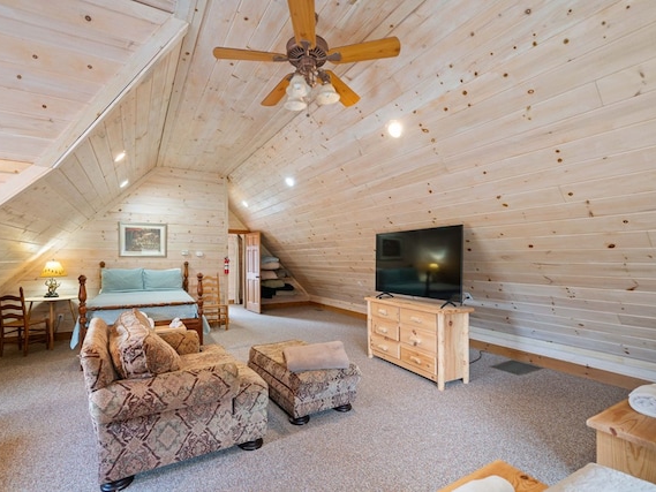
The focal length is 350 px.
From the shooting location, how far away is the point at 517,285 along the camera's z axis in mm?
3647

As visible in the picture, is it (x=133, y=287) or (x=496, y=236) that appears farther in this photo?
(x=133, y=287)

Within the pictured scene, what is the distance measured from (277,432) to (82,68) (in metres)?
2.67

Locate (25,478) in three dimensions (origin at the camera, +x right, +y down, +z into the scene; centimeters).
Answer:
(-181, 140, 208)

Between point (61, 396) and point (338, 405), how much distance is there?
2621 mm

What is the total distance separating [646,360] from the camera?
10.7 feet

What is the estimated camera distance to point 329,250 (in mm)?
6149

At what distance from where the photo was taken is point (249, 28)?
91.1 inches

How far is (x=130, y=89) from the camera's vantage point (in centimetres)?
223

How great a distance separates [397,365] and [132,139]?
383 cm

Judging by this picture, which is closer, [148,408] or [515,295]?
[148,408]

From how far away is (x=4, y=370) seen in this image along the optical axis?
4.00 meters

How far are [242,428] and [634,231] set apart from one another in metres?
3.05

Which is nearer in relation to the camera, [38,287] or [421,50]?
[421,50]

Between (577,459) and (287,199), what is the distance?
456 centimetres

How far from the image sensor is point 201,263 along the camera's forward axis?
21.6ft

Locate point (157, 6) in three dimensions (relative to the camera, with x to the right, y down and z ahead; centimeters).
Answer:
(-95, -133, 193)

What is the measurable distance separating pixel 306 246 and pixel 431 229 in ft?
10.9

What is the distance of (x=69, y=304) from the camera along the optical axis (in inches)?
220

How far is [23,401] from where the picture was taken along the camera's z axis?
3160 mm

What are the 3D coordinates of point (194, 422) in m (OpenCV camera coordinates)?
(-0.84, 1.11, 2.18)

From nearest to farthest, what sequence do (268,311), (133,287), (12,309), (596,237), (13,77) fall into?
(13,77) → (596,237) → (12,309) → (133,287) → (268,311)

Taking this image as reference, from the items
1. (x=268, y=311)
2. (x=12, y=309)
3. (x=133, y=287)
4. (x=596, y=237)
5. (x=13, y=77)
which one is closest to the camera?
(x=13, y=77)
